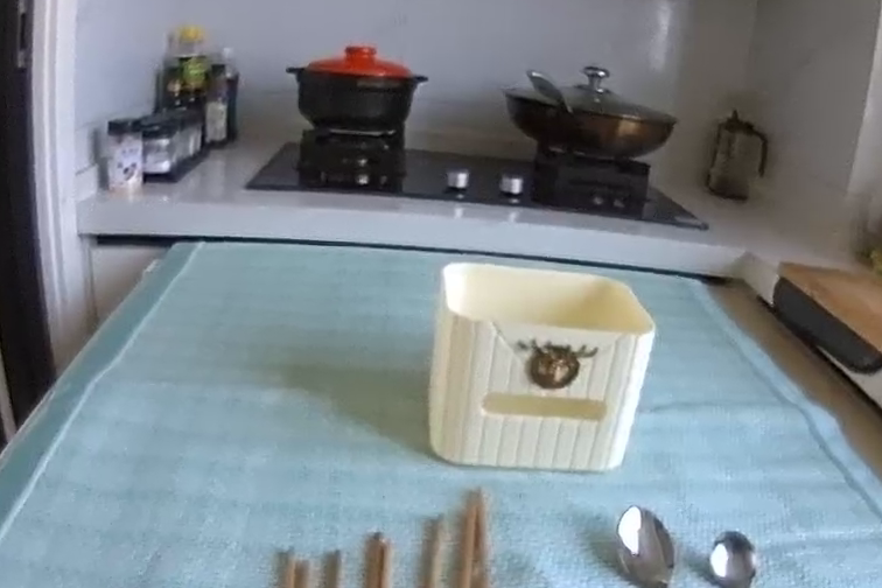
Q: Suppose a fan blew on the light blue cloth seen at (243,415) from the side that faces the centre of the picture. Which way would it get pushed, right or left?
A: Left
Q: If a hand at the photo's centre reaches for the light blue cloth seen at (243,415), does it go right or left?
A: Left
